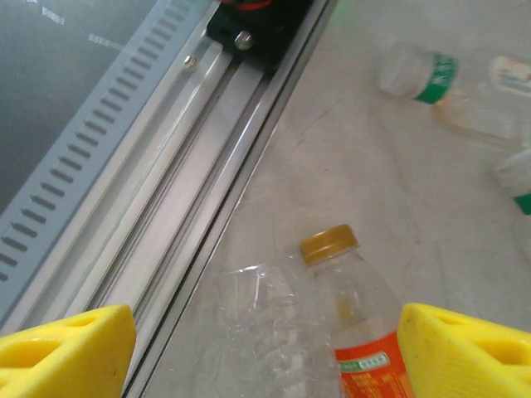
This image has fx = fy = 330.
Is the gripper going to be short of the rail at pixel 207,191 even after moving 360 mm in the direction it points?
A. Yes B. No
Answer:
B
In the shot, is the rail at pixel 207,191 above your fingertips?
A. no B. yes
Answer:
B
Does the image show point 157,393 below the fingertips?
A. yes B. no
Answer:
A
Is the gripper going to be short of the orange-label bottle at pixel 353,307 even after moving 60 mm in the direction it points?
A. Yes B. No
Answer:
A
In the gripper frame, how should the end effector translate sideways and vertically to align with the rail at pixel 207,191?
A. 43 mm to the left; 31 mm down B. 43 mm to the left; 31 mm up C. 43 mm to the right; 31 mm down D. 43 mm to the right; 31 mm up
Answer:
A
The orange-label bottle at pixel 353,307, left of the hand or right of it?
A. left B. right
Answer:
B
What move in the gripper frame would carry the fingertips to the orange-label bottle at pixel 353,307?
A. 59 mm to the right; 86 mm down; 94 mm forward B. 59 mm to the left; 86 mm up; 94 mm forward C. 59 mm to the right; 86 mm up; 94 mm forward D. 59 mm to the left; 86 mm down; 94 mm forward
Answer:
A
